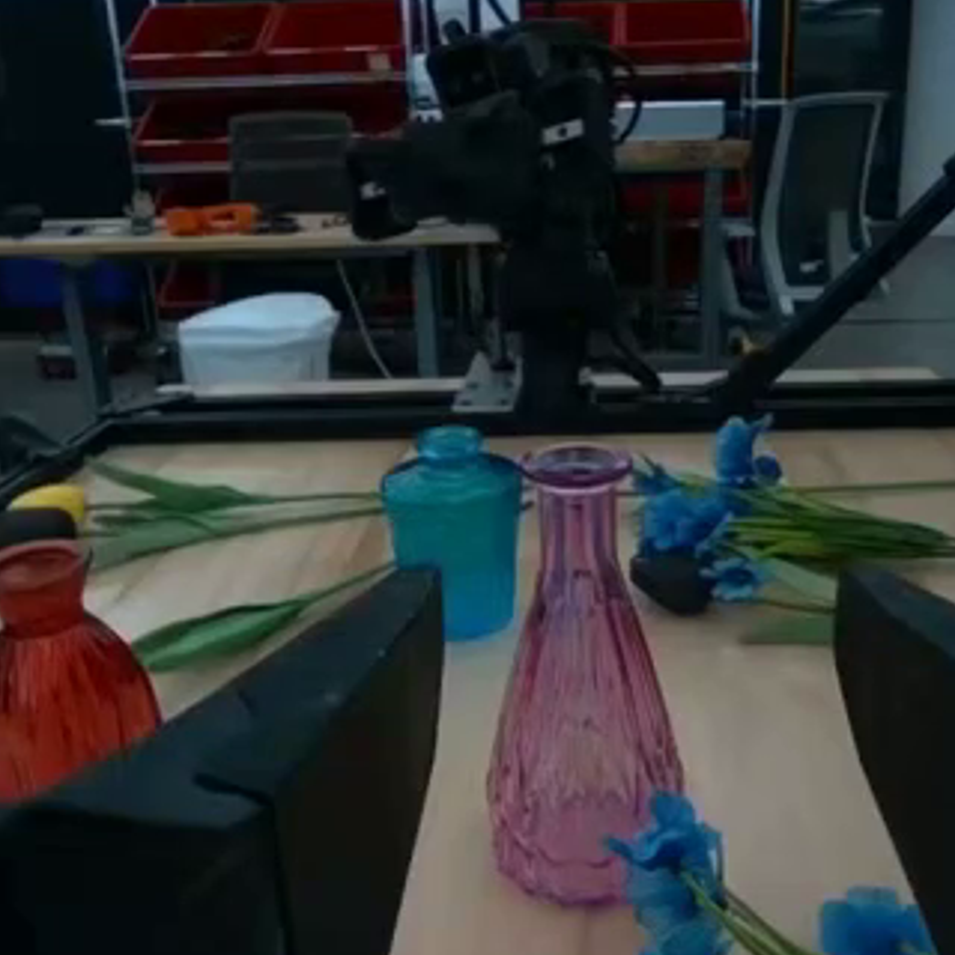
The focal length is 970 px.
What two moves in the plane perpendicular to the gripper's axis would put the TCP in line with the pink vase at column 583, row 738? 0.6 centimeters to the left, 14.0 centimeters down
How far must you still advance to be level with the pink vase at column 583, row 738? 16.5 centimeters
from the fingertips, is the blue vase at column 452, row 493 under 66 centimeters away Yes
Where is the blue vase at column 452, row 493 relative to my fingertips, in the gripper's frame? 6.6 centimeters to the left, 12.3 centimeters down, 32.9 centimeters forward
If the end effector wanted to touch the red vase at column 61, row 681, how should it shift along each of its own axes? 18.3 centimeters to the left, 13.1 centimeters down, 18.3 centimeters forward
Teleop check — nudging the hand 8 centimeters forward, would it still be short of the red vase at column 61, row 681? Yes
